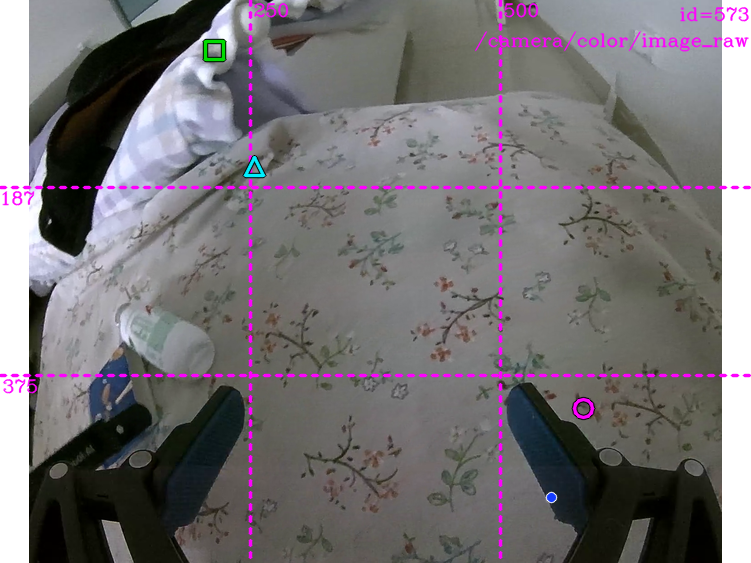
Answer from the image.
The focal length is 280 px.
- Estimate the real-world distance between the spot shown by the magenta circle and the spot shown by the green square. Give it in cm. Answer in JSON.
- {"result_cm": 37.4}
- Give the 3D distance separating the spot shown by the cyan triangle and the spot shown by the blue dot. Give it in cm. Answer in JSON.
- {"result_cm": 29.7}
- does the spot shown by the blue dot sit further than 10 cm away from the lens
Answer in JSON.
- {"result": false}
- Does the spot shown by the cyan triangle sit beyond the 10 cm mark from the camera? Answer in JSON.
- {"result": true}
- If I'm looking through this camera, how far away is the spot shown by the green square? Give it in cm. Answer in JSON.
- {"result_cm": 17.3}
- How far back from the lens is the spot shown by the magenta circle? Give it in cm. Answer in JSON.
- {"result_cm": 12.1}
